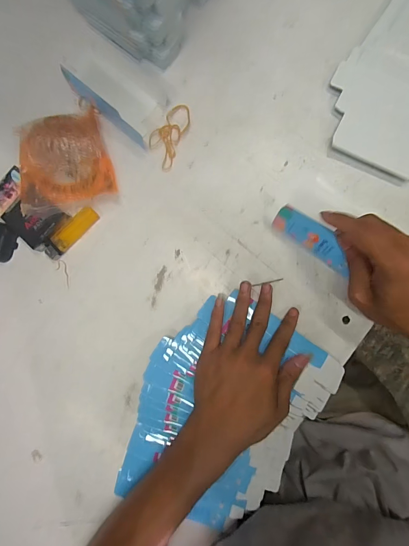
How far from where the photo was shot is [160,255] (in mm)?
386

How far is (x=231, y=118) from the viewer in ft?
1.271

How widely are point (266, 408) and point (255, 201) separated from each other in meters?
0.233

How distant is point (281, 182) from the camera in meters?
0.374

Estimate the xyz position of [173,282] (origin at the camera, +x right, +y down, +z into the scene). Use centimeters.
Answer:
(-3.9, 1.2, 38.1)

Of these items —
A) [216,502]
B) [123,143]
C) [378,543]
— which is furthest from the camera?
[123,143]

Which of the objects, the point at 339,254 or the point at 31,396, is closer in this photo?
the point at 339,254

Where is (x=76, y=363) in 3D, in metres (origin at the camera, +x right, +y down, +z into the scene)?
(-0.164, 0.115, 0.392)

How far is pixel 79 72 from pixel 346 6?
33.9cm

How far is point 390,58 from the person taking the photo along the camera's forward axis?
0.350m

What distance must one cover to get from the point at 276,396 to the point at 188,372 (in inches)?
4.07

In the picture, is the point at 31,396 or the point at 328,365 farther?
the point at 31,396

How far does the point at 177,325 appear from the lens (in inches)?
14.72

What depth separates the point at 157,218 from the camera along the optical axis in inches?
15.38

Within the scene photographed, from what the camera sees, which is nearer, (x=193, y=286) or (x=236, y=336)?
(x=236, y=336)

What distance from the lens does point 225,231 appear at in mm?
379

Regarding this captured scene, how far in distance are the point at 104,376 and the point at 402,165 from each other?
43.5cm

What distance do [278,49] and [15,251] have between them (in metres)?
0.422

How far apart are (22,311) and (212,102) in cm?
36.3

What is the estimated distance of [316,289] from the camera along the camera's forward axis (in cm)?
36.2

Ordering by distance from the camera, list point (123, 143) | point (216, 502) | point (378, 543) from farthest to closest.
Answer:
point (123, 143) > point (216, 502) > point (378, 543)

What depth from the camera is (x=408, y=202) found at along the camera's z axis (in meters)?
0.355

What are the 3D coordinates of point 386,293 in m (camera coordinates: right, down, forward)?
(0.159, 0.018, 0.269)
